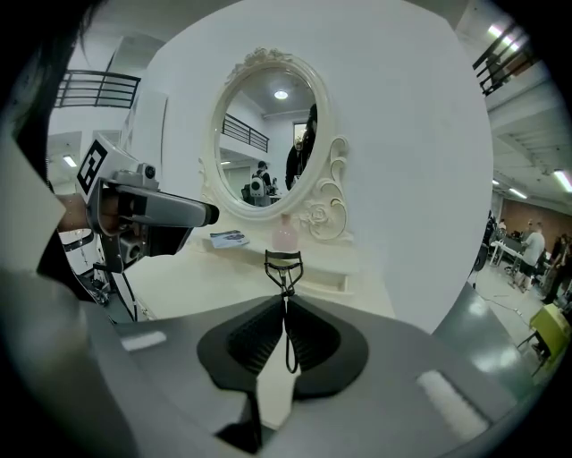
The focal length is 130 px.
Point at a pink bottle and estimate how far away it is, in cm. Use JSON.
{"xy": [284, 236], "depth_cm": 37.5}
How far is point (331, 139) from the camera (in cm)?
32.8
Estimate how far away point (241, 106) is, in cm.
301.3
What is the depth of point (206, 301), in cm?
28.6
